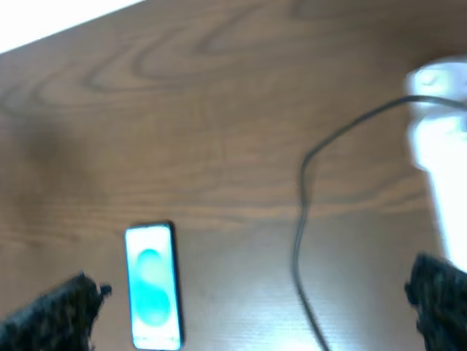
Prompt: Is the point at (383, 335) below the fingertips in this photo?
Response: yes

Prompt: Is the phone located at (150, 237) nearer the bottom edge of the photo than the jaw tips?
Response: no

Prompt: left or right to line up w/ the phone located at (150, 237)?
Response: left

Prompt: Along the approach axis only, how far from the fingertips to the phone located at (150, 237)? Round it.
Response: approximately 0.28 m

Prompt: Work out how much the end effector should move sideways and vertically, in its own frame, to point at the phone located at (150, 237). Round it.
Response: 0.12 m to the left, 0.18 m down

